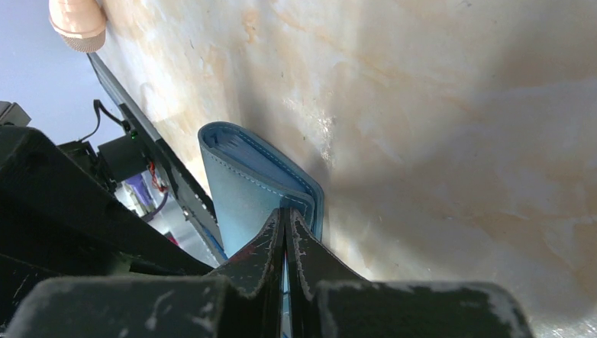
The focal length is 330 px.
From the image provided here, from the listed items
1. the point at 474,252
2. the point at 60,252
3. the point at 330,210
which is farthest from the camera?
the point at 330,210

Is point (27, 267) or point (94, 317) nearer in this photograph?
point (94, 317)

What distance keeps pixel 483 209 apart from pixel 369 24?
0.174ft

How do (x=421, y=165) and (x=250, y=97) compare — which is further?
(x=250, y=97)

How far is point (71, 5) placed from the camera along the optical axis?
1.002 feet

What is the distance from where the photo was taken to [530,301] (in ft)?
0.265

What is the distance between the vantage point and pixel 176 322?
0.099 feet

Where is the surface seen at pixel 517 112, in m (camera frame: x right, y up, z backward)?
(0.042, 0.011, -0.063)

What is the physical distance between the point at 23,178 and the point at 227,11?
3.71 inches

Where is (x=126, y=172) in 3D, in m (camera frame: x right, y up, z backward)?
(-0.256, -0.006, -0.486)

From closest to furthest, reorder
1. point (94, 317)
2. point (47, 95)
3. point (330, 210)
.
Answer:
point (94, 317) < point (330, 210) < point (47, 95)

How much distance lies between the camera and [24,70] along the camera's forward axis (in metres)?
0.608

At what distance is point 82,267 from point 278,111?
0.092 metres

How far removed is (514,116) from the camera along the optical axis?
2.53 inches

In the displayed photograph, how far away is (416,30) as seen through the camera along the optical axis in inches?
2.85

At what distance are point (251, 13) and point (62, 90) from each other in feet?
2.378

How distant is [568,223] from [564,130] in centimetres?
2.0

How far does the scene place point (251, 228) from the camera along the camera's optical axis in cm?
17.6

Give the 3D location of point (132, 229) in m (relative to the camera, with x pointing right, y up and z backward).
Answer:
(-0.066, -0.024, -0.129)

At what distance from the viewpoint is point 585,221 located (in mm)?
63

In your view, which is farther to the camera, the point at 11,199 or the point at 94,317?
the point at 11,199

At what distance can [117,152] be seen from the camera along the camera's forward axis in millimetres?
475

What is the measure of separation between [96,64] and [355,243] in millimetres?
704
